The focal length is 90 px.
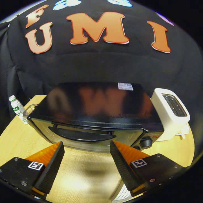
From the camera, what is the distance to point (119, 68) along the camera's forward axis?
1.802ft

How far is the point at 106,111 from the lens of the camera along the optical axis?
19.0 centimetres

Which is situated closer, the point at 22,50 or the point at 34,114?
the point at 34,114

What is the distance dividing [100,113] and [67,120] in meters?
0.07

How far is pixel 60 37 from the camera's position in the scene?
0.42 meters

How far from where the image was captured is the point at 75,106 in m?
0.20

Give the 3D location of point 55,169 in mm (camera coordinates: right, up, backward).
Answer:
(-50, -96, -71)

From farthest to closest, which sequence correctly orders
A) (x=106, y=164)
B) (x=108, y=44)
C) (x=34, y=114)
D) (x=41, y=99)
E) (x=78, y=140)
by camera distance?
(x=41, y=99) > (x=108, y=44) > (x=106, y=164) > (x=34, y=114) > (x=78, y=140)

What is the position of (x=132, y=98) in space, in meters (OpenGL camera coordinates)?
(0.079, 0.009, -0.230)

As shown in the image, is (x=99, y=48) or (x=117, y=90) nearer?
(x=117, y=90)

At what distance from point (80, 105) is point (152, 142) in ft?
0.68

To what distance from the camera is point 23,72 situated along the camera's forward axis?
60.4 centimetres

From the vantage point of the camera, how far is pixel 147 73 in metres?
0.54

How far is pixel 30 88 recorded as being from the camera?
0.72 m

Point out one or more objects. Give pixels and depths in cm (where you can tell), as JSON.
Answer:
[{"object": "door handle", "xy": [82, 134], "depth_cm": 16.0}, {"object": "white slot toaster", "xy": [169, 113]}, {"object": "wooden table", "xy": [14, 140], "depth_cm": 25.6}, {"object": "small label", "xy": [125, 86], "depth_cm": 28.6}, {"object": "dark knob", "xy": [145, 142], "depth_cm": 16.7}, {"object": "small white bottle", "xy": [17, 108], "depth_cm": 28.6}]

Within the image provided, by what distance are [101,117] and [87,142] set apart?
6.2 centimetres

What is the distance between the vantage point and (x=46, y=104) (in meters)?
0.21

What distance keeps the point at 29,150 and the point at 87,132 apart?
1.062ft
